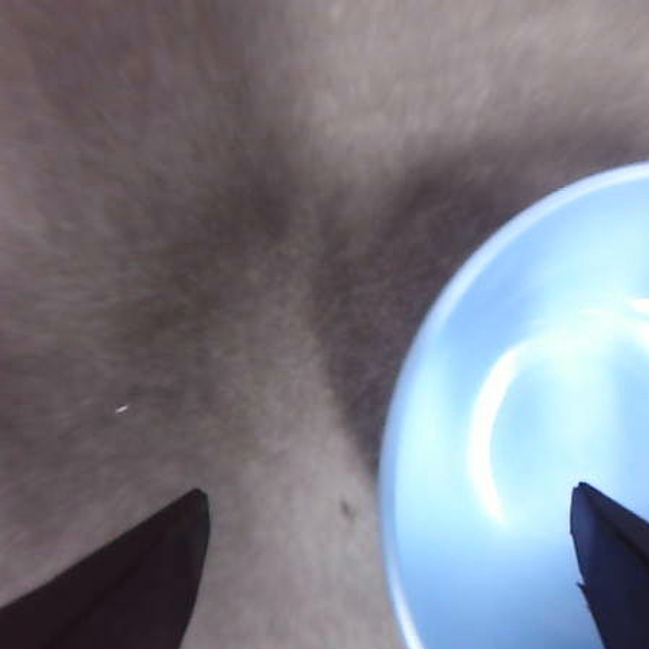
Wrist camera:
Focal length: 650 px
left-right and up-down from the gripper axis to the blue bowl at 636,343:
right 0.07m and up 0.01m
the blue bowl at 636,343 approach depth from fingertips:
0.07m
